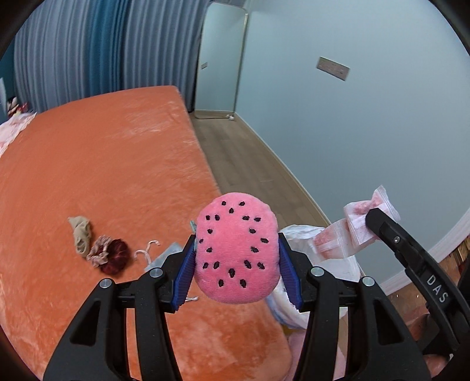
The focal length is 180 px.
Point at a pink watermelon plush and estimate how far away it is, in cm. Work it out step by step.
Position in the image: (237, 249)
Opposite edges: (196, 248), (278, 248)
Span in the image = 278 - 196 = 82 px
Physical span ~ 4.7 cm
Depth = focal length * physical span / span in the image = 180 * 4.7 / 82 = 10.3 cm
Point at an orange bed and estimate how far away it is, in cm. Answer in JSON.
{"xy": [102, 164], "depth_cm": 48.6}
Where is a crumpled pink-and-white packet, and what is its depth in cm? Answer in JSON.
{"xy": [357, 227], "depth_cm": 13.8}
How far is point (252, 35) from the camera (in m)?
1.39
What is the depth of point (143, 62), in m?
1.28
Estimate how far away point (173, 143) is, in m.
0.63
